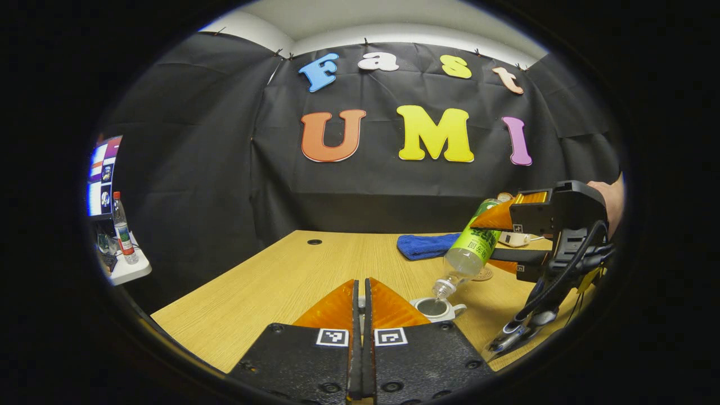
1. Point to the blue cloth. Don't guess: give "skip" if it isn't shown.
(424, 246)
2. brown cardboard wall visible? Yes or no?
No.
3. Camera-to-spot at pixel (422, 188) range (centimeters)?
68.3
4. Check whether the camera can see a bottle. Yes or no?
Yes.
